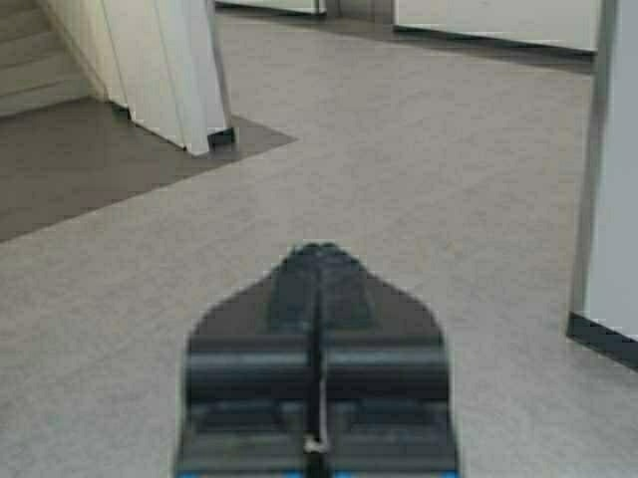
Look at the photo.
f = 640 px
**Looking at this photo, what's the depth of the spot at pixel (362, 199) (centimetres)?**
Roughly 287.0 centimetres

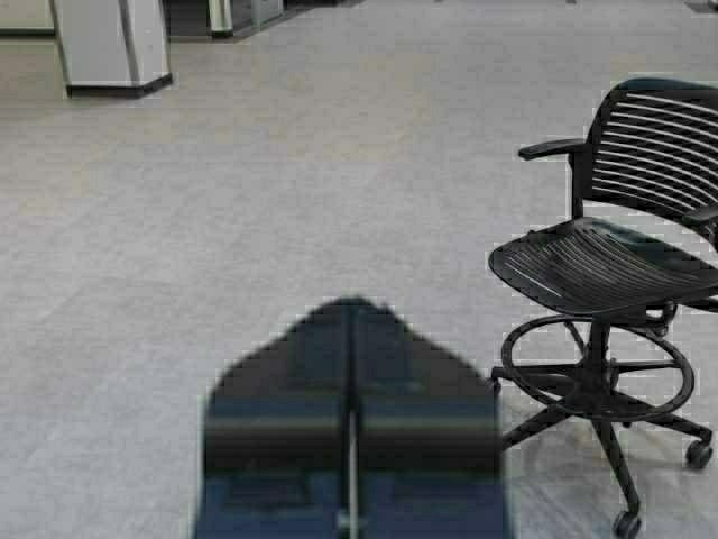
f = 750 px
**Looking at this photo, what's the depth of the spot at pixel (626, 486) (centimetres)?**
Roughly 164.6 centimetres

